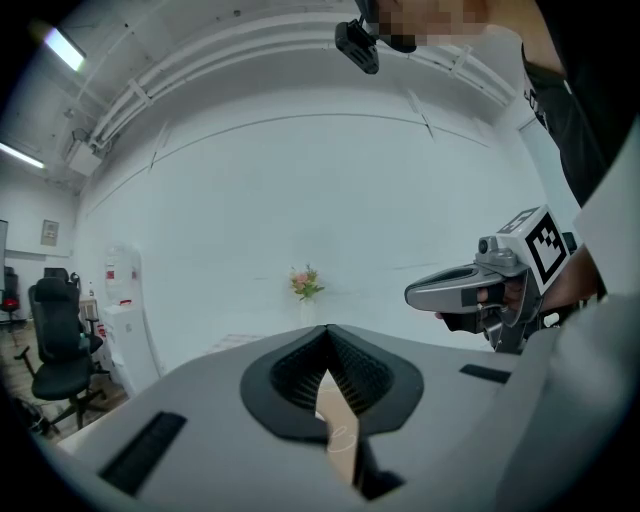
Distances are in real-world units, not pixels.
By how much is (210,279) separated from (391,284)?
3.354 feet

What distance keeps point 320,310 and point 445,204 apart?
3.359ft

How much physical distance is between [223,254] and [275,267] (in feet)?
1.072

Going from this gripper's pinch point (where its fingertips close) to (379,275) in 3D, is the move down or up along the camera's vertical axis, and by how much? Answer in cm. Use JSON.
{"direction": "down", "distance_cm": 5.9}

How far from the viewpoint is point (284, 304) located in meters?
0.748

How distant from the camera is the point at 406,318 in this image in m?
0.733

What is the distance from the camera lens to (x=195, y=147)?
0.843 m

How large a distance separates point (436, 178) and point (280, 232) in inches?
42.45

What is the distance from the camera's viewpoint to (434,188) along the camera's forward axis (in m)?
0.808

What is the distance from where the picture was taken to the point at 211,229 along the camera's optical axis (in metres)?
0.789

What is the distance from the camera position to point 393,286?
75.1cm

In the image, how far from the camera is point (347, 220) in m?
0.786

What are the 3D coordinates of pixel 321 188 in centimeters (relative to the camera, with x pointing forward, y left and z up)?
(80.3, -0.4, 36.7)

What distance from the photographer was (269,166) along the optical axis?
2.684 ft

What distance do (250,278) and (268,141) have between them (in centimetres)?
88.4

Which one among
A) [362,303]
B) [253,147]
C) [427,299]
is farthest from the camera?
[253,147]

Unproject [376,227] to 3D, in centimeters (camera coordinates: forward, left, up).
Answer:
(78.2, -30.1, 14.4)

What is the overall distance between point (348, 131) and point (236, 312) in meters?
1.333

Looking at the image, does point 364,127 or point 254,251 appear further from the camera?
point 364,127

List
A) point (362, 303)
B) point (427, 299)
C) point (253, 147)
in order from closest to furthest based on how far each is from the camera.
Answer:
1. point (427, 299)
2. point (362, 303)
3. point (253, 147)

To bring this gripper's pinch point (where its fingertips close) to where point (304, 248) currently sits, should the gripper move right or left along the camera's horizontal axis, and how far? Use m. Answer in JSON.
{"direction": "left", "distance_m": 0.092}

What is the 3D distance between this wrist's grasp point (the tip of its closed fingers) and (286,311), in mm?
705

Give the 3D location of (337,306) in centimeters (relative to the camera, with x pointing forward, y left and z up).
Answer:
(74.3, -8.5, -26.8)

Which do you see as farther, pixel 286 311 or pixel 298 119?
pixel 298 119

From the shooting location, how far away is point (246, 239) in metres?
0.781

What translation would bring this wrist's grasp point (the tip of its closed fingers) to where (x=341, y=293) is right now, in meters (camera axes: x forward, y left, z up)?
(0.640, -0.097, -0.148)

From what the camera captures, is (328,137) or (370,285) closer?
(370,285)
